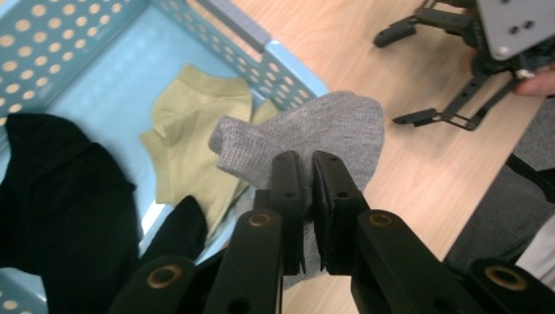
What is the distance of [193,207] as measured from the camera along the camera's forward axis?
25.2 centimetres

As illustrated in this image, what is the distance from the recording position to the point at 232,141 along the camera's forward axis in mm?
130

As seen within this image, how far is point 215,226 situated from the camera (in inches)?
9.62

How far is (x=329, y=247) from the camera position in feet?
0.265

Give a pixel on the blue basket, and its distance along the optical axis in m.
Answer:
(262, 55), 0.214 m

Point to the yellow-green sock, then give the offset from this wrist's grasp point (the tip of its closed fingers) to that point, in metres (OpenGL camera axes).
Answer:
(190, 124), offset (-0.088, 0.035, -0.141)

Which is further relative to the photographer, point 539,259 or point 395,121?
point 539,259

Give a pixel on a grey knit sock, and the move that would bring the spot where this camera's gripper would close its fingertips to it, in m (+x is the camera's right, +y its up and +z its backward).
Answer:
(314, 135), offset (0.008, 0.017, -0.025)

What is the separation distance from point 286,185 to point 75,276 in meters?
0.251

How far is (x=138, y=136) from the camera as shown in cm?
26.4

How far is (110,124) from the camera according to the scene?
0.262 metres

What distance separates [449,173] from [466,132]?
0.166 feet

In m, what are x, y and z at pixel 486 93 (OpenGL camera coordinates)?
(0.234, 0.070, -0.313)

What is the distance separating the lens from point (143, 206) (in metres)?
0.260

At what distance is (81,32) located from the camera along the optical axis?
23.9cm

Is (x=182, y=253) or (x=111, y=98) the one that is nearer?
(x=182, y=253)

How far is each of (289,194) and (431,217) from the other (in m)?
0.276

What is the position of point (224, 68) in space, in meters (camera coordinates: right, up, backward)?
(-0.051, 0.086, -0.278)

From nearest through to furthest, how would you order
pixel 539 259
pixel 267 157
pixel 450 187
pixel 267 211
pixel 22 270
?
pixel 267 211 → pixel 267 157 → pixel 22 270 → pixel 450 187 → pixel 539 259

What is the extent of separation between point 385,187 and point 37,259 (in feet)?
1.057
